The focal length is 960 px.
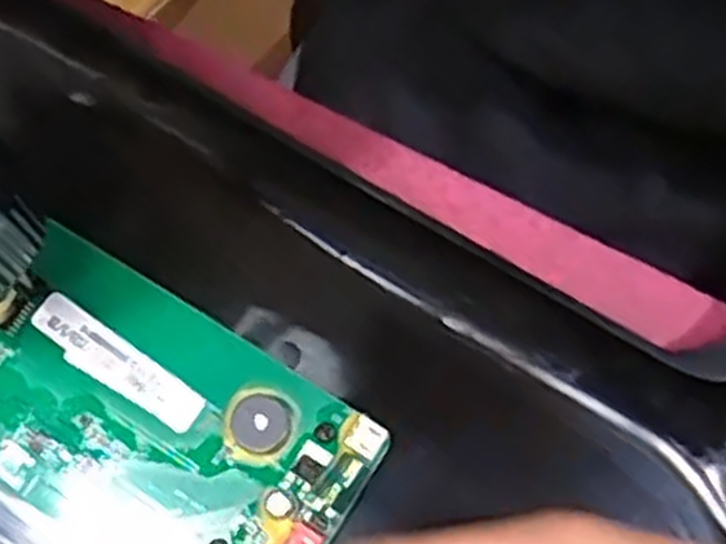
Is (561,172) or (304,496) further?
(561,172)

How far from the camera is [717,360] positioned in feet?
0.746

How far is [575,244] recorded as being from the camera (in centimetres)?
25.1

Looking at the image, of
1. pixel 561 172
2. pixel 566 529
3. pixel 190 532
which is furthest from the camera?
pixel 561 172

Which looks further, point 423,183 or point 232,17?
point 232,17

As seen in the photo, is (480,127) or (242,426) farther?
(480,127)

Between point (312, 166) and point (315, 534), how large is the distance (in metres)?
0.097

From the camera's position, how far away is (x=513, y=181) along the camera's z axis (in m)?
0.369

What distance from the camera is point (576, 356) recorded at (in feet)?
0.782

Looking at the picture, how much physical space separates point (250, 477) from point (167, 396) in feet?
0.094

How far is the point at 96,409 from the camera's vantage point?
235 mm

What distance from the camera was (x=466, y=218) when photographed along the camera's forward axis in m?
0.253

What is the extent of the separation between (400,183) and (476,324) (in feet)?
0.144

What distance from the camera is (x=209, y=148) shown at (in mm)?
257

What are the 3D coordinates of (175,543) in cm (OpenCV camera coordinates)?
(-4.4, 6.4, 22.5)

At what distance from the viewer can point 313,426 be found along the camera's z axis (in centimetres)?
23.2

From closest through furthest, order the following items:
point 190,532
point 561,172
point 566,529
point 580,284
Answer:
1. point 566,529
2. point 190,532
3. point 580,284
4. point 561,172

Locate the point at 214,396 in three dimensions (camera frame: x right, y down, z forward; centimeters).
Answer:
(-3.6, 3.1, 23.5)

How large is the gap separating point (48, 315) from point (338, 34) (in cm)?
22.7

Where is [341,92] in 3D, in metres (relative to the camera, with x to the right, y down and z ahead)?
(-0.009, -0.077, 0.412)

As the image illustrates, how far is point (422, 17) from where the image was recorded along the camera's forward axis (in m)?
0.408

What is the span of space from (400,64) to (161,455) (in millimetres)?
229

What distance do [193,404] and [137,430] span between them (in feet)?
0.048
